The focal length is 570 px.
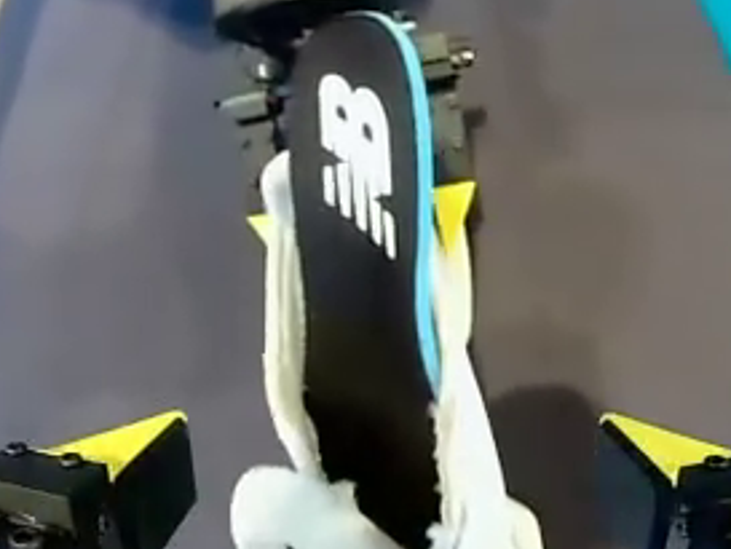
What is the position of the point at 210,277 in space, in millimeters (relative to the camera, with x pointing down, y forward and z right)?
(3, 343, -97)

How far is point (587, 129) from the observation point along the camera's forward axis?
29.7 centimetres

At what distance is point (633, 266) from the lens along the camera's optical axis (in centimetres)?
27.7

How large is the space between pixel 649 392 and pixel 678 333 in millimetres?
35

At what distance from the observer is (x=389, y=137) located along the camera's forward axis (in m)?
0.174

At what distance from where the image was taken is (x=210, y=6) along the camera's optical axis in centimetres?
39.3

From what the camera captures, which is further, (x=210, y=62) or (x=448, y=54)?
(x=210, y=62)

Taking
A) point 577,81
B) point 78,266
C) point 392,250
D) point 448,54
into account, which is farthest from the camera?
point 78,266

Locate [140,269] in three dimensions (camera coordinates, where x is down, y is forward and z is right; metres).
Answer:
(-0.001, 0.360, -0.152)

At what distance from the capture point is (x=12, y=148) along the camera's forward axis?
428 mm

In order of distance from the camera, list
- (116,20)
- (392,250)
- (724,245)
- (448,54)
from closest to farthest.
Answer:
(392,250)
(448,54)
(724,245)
(116,20)

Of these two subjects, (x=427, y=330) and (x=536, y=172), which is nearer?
(x=427, y=330)

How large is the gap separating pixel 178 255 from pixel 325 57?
21.3 centimetres

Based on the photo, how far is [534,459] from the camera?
10.72 inches

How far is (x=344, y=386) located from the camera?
0.212 metres

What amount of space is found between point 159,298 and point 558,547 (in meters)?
0.281

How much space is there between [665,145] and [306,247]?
0.215 m

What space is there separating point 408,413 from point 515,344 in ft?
0.366

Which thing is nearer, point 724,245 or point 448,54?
point 448,54

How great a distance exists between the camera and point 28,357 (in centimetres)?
37.6

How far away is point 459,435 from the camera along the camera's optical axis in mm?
189

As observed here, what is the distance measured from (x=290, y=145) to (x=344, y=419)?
10.5 centimetres

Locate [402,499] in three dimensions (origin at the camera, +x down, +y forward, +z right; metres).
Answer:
(0.086, 0.202, 0.013)
